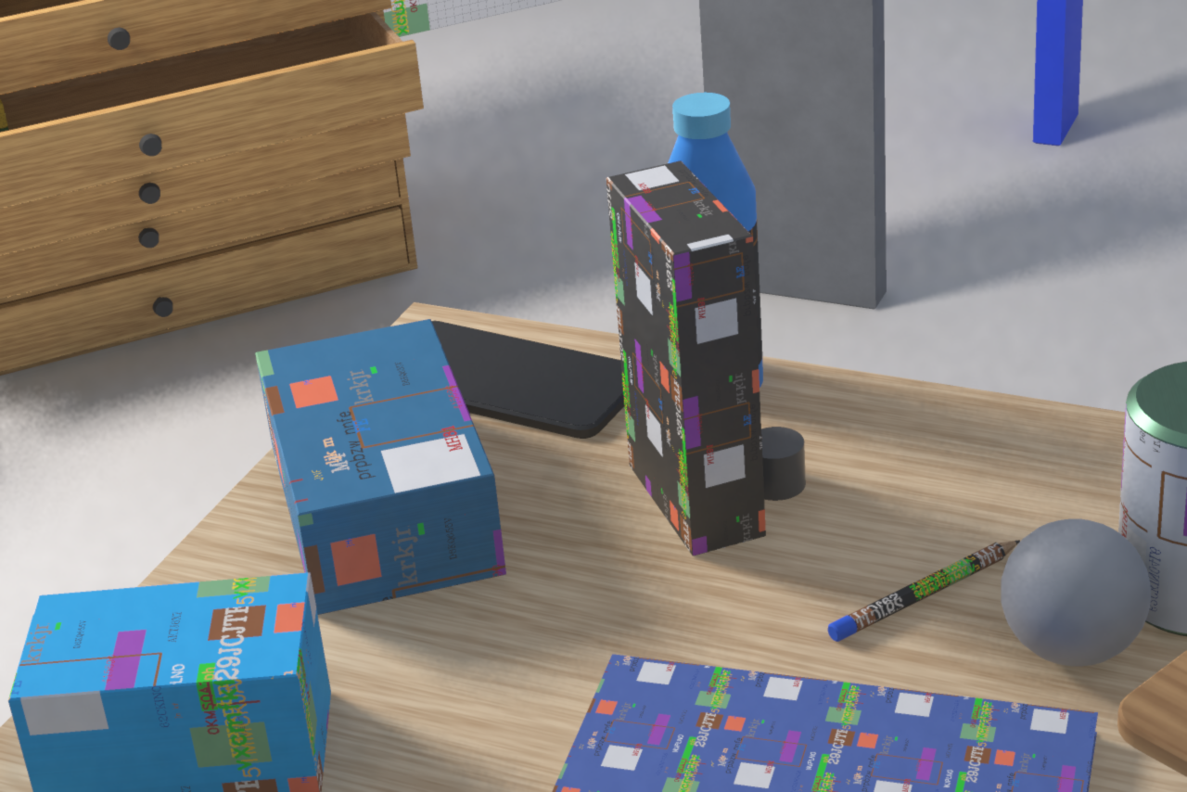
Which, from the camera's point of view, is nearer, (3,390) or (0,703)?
(0,703)

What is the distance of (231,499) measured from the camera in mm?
1190

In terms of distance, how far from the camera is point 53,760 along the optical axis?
3.159 ft

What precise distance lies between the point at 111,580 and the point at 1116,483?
1.659 m

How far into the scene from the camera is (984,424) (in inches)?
47.10

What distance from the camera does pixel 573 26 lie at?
152.74 inches

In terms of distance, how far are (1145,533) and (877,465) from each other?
0.622 feet

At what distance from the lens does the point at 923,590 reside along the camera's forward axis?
1065 mm

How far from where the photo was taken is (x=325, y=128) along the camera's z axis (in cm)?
279.1

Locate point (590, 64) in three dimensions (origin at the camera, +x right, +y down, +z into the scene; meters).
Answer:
(-0.005, -0.555, 3.733)

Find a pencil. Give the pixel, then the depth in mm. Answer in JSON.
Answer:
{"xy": [919, 590], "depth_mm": 1064}

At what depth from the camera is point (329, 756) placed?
1.006m

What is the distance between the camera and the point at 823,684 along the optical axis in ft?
3.291

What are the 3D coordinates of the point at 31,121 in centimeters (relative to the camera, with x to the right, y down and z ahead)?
(-72.8, -35.6, 288.8)

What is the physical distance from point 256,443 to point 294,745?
1860 mm

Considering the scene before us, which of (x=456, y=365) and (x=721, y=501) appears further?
(x=456, y=365)

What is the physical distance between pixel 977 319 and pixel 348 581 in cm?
194.5
